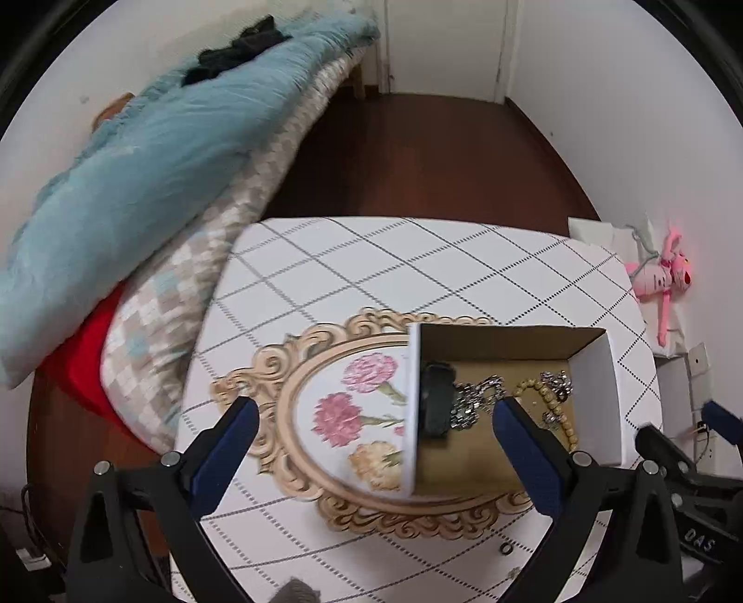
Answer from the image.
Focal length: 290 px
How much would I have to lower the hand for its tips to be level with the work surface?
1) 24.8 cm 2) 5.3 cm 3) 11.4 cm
3
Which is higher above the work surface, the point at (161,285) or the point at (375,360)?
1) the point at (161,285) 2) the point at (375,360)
1
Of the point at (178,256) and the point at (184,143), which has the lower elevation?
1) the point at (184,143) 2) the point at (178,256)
2
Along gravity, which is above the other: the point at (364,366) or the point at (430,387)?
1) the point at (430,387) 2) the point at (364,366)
1
